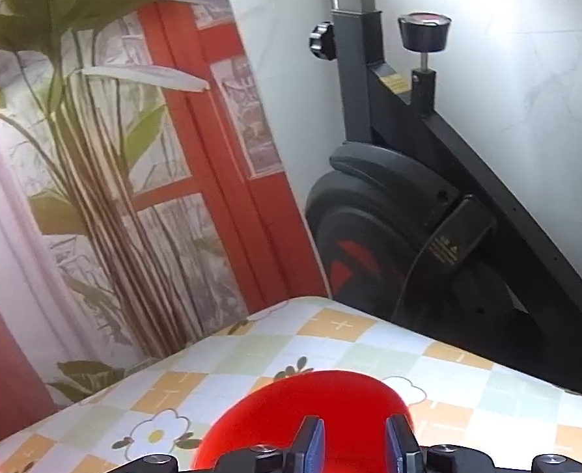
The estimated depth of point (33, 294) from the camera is 0.54 metres.
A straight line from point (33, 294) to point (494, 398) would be 0.52 metres long.
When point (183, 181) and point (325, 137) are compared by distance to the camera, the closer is point (183, 181).
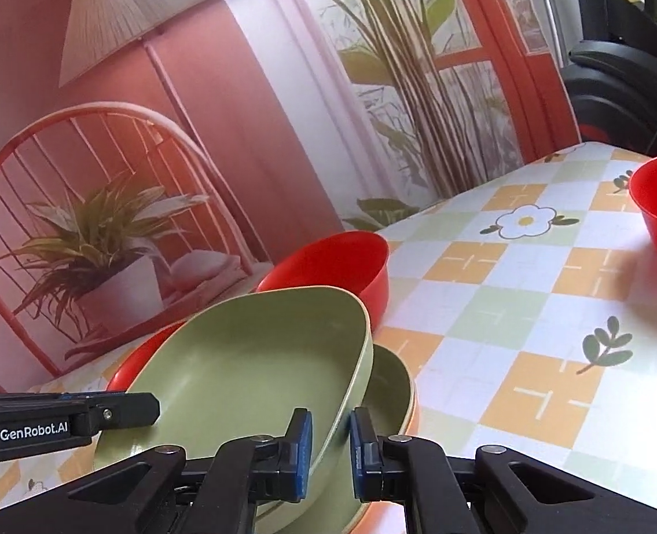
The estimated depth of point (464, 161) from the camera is 0.60 metres.
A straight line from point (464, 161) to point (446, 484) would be 0.59 metres long.
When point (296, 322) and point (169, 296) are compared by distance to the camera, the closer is point (296, 322).
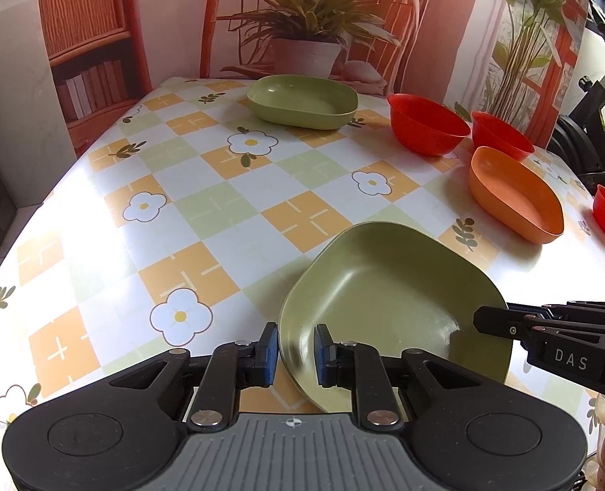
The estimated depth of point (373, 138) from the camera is 0.37 metres.
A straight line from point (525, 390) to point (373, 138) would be 0.34 metres long.
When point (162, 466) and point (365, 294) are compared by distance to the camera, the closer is point (162, 466).
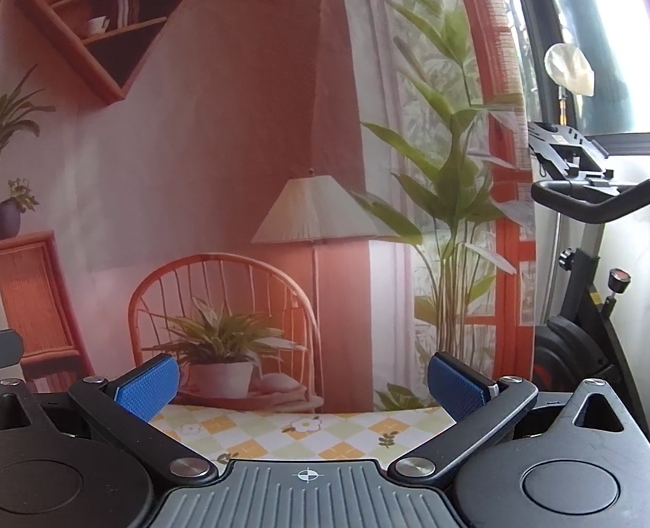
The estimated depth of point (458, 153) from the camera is 0.75 metres.
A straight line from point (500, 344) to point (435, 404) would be 0.21 metres long.
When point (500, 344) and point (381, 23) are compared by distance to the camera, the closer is point (381, 23).
